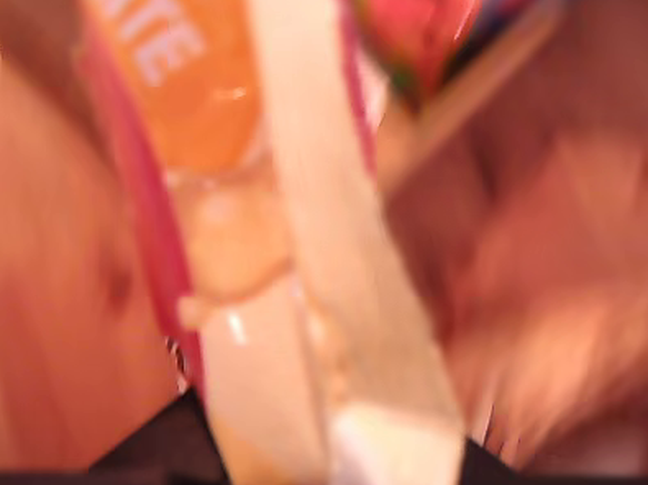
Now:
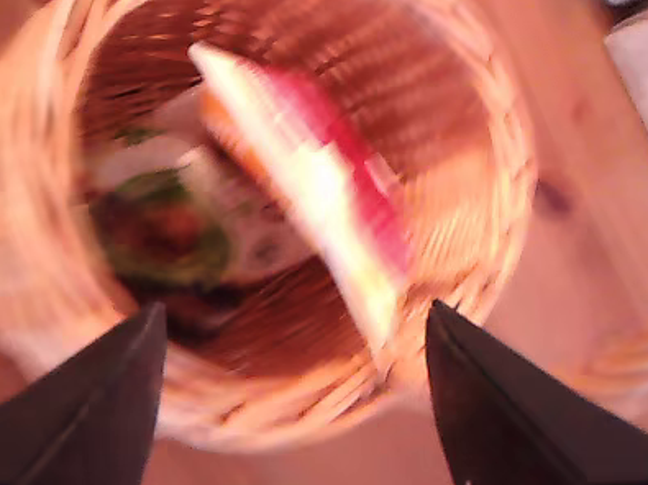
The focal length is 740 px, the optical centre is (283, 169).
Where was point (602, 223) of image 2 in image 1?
out of view
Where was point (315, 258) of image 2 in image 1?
out of view
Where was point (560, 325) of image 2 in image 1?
out of view
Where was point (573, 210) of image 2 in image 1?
out of view
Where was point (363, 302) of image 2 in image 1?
out of view
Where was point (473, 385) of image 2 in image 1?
on the gripper
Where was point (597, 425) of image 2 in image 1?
on the gripper
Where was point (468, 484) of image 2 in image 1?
on the gripper
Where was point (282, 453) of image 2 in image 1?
out of view
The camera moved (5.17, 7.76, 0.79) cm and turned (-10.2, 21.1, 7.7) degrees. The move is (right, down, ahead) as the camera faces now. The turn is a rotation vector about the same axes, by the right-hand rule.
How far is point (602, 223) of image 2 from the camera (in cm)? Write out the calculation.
In image 1: out of view, so can't triangulate
Depth ~ 51.5 cm
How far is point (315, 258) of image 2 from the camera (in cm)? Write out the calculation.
In image 1: out of view, so can't triangulate
Depth ~ 34.1 cm
